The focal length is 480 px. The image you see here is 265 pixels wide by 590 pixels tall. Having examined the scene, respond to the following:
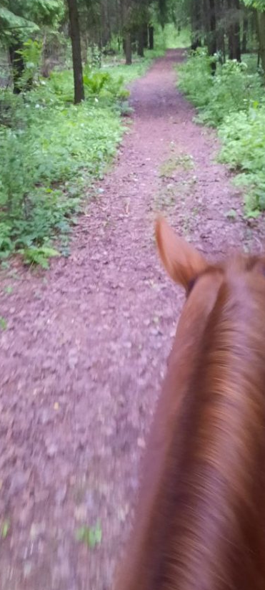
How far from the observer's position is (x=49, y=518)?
306 cm

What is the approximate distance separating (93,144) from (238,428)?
33.6 ft

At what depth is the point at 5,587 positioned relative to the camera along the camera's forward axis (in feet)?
8.78

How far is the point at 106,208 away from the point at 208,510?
6.92m

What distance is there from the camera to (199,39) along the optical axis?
23050mm

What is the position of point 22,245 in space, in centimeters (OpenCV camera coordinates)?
(-142, -64, 620)

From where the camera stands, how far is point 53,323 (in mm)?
4976

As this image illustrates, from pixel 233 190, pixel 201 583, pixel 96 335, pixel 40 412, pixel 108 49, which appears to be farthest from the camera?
pixel 108 49

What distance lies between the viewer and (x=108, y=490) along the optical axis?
3.21 m

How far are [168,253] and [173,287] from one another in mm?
3607

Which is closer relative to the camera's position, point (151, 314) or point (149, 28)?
point (151, 314)

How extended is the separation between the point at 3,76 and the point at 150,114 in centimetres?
845

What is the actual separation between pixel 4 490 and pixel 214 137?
32.4 feet

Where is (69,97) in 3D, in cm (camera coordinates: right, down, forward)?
(-212, -666, 1587)

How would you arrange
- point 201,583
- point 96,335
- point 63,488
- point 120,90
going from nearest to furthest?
1. point 201,583
2. point 63,488
3. point 96,335
4. point 120,90

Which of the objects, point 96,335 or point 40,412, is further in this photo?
point 96,335

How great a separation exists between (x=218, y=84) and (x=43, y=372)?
13.2m

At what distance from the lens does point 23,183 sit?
669 centimetres

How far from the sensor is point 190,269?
1.84m

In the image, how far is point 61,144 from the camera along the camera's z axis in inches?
387

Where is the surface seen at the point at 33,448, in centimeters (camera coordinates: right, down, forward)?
(-72, 111, 356)

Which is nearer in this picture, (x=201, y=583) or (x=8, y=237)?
(x=201, y=583)

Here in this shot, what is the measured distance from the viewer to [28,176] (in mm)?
6900
